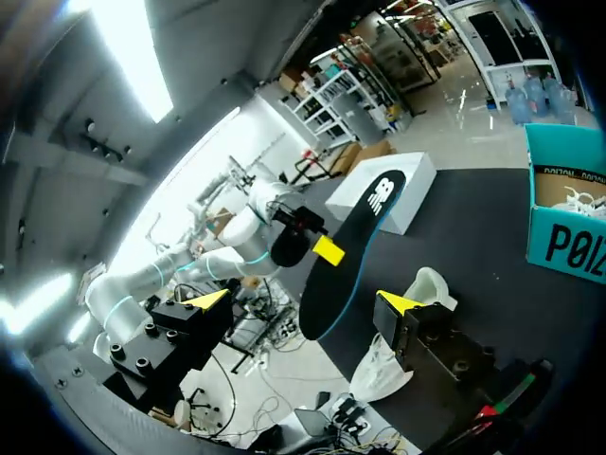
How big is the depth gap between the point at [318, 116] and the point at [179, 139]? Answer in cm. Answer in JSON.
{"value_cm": 100}
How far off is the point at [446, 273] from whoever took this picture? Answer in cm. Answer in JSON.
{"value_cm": 36}
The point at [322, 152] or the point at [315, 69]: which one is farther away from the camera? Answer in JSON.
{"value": "point at [322, 152]"}
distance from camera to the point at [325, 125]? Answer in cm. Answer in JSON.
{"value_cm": 464}
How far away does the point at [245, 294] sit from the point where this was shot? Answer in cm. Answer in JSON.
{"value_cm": 231}
